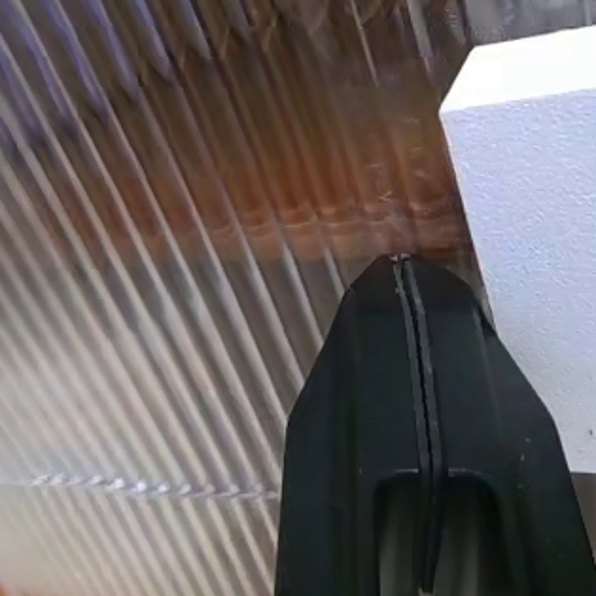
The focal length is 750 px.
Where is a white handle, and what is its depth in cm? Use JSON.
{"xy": [560, 241], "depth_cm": 8.1}
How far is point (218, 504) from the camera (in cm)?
19.1
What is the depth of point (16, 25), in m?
0.146
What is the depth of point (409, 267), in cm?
9.8
